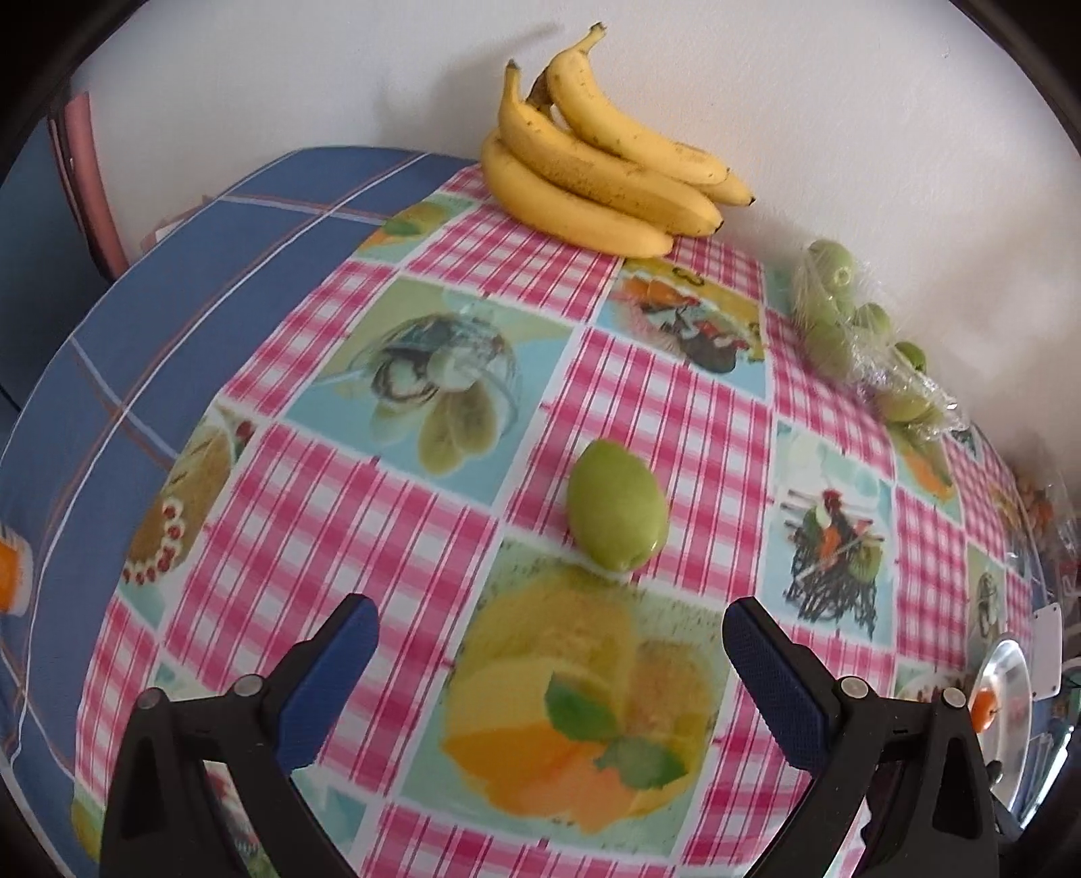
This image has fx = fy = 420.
- From this photo, how wide is the loose green fruit at (617, 512)? Round it.
- 4 cm
